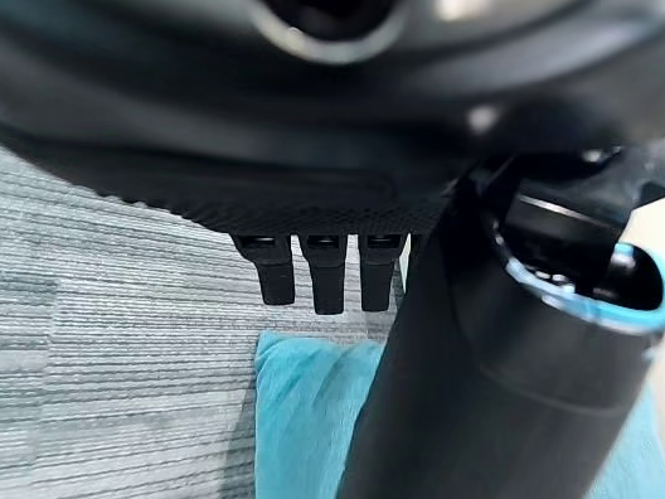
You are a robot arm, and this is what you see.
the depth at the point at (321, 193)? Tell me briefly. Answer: Somewhere near 0.07 m.
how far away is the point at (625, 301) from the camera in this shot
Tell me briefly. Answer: Estimated at 0.06 m.
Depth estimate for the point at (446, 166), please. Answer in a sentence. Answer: The camera is 0.06 m from the point at (446, 166).
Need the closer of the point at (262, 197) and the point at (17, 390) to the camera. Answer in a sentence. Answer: The point at (262, 197) is in front.
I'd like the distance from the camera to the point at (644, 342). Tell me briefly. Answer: Close to 0.05 m.
